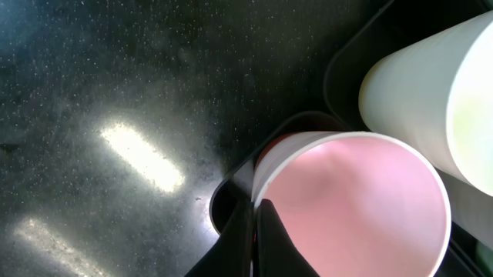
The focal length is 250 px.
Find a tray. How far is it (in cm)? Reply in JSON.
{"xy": [347, 53], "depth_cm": 16.5}
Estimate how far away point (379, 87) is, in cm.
13.4
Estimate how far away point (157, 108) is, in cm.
16.3
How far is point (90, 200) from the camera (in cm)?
17.0
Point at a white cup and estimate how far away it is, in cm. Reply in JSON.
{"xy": [431, 100], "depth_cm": 9.1}
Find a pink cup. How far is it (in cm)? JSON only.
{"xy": [362, 208], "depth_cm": 12.8}
